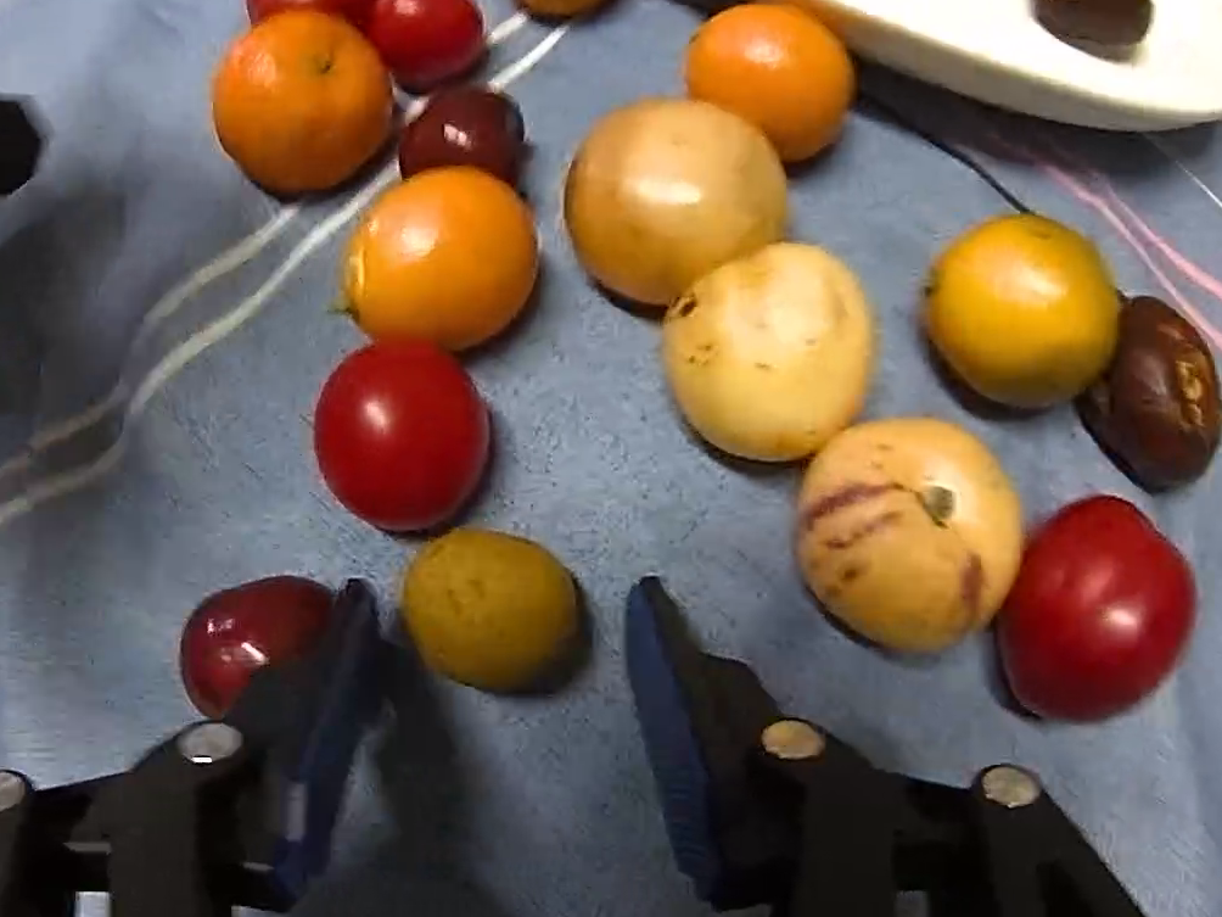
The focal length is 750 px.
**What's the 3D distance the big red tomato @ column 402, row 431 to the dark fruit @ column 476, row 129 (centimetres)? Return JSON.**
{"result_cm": 7.1}

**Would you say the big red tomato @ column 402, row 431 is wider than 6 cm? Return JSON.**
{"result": false}

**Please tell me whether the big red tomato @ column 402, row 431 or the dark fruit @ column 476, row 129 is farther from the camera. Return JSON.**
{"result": "dark fruit"}

